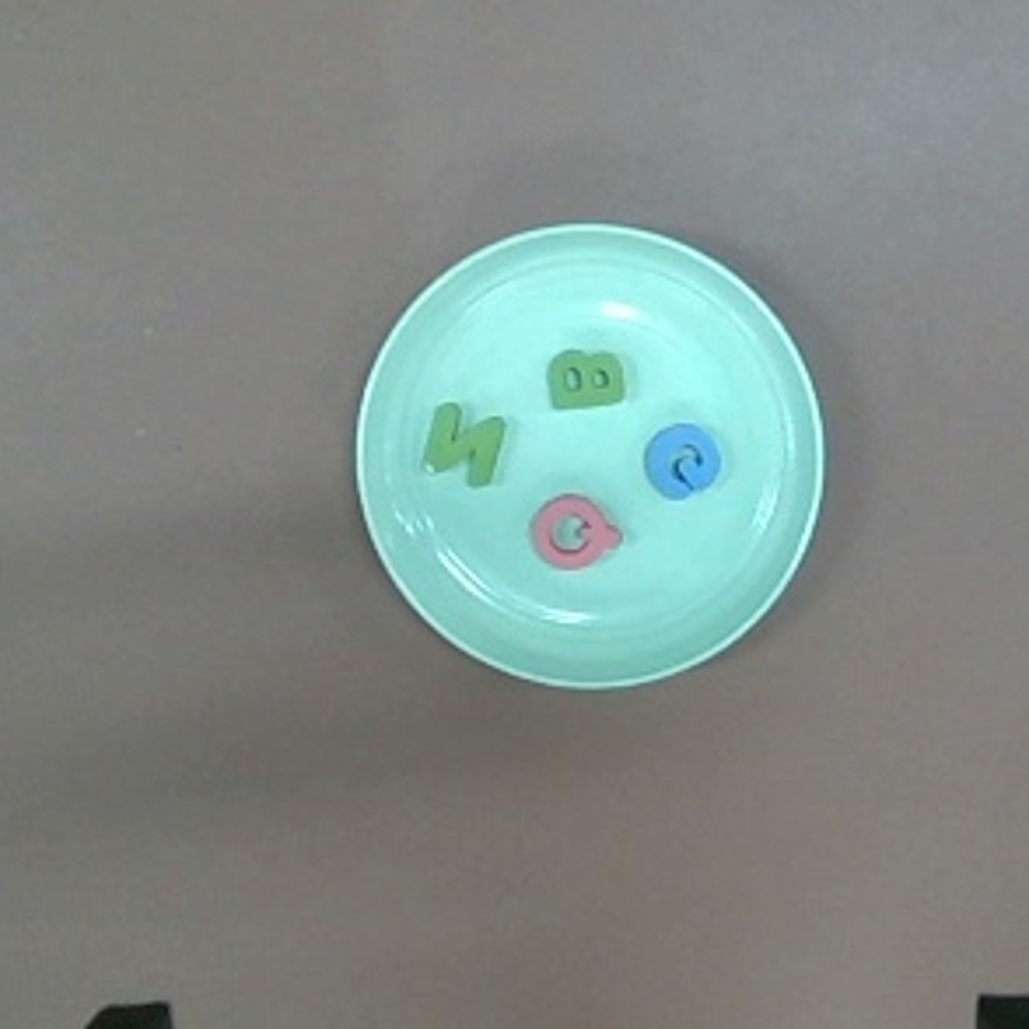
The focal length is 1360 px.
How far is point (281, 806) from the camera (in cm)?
63.2
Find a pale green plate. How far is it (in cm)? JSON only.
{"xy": [593, 288], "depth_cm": 58.1}
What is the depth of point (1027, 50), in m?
0.563
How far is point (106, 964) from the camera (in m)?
0.649
